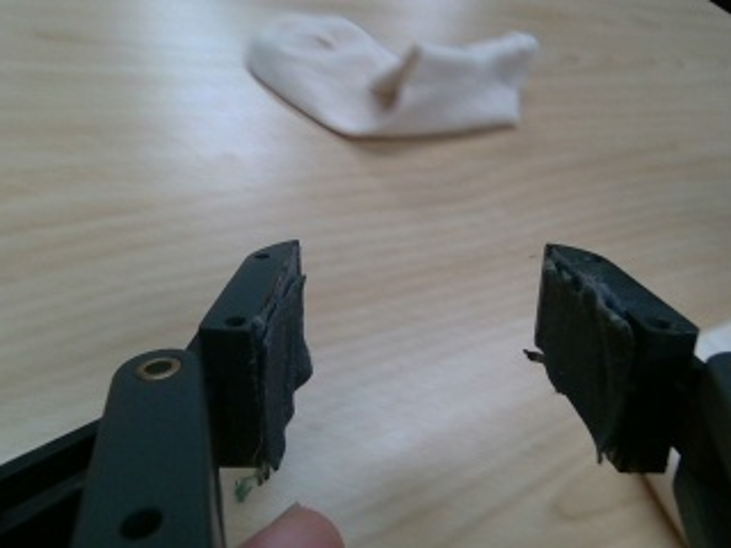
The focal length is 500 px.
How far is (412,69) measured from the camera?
0.188m

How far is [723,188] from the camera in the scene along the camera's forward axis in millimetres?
260

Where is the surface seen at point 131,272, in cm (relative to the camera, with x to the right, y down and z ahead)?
(-6.4, 0.0, 13.7)

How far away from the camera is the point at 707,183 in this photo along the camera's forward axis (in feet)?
0.850

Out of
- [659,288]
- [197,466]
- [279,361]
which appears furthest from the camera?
[659,288]

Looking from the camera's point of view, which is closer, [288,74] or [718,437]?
[718,437]

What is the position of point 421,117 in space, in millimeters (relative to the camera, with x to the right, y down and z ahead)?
(23, -64, 203)

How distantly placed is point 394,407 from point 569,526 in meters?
0.052

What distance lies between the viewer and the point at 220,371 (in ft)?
0.240

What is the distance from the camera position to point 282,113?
0.665ft

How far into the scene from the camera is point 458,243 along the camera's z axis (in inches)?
7.02

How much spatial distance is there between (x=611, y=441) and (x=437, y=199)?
12.8 centimetres

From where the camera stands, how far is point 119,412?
0.061 meters

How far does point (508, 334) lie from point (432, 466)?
5.3 centimetres

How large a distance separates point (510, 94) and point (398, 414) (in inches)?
6.94

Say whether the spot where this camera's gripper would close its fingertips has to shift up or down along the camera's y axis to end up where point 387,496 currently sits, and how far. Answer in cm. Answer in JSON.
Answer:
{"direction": "down", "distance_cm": 4.5}

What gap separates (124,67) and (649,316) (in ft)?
0.670

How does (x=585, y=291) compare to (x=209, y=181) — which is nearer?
(x=585, y=291)

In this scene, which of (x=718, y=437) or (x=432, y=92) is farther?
(x=432, y=92)

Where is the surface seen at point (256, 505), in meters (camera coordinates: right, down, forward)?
(-0.022, 0.047, 0.101)

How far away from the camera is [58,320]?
12.3cm

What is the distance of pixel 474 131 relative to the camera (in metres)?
0.232

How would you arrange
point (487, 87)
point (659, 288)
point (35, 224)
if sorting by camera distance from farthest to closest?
1. point (487, 87)
2. point (659, 288)
3. point (35, 224)

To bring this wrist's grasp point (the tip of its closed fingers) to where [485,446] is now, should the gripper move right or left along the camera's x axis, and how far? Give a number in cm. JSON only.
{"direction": "right", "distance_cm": 2.0}

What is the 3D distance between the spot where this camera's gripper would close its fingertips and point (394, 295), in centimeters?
4.2

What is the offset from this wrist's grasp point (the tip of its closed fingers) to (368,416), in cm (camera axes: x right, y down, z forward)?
(-1.0, 2.9, 1.4)
